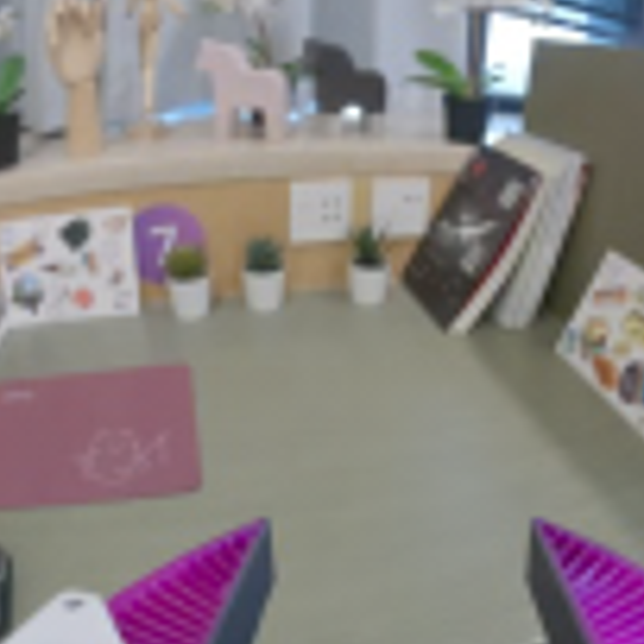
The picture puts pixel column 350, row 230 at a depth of 80.7 cm.
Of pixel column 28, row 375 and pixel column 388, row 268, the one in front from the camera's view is pixel column 28, row 375.
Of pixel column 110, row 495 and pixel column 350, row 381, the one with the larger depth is pixel column 350, row 381.
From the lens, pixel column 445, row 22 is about 103.2 cm away.
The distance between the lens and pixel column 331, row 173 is 76.3 cm.
